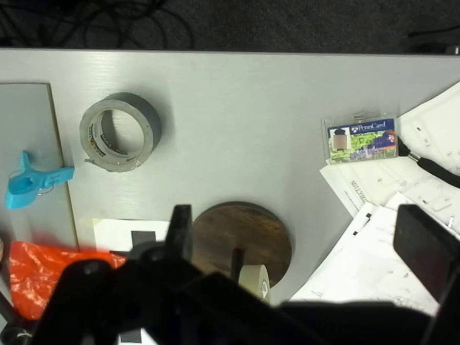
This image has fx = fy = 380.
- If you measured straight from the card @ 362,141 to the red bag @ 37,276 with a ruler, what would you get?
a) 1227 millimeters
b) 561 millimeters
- b
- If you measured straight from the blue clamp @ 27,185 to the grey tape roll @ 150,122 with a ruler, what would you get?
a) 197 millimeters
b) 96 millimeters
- a
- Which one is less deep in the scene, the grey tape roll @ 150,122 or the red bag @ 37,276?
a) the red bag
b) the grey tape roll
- b
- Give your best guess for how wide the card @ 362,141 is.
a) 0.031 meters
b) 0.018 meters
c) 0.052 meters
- c
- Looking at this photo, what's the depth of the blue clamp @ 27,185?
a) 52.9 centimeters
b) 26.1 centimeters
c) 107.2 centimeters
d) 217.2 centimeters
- a
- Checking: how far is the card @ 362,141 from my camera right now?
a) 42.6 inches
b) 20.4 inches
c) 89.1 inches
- b
